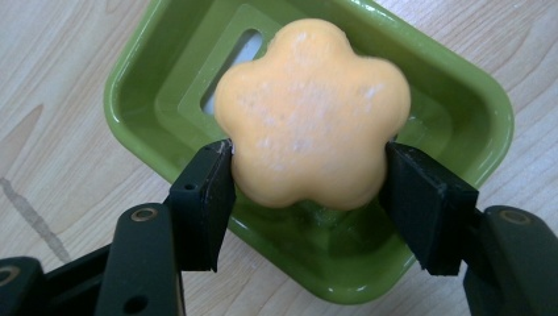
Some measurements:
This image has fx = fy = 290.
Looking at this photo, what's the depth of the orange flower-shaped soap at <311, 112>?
I'd say 7.5 cm.

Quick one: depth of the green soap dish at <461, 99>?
Estimated at 9.7 cm.

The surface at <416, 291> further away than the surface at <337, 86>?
Yes.

